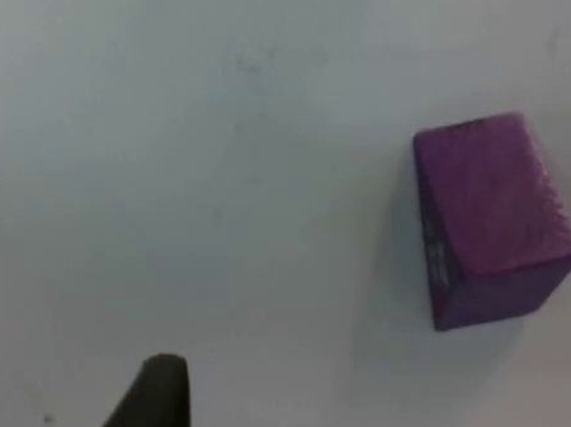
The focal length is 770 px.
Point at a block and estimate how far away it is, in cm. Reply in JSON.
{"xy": [501, 243], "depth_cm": 18.5}
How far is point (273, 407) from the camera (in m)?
0.232
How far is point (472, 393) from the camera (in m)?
0.238
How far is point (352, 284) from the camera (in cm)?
22.1
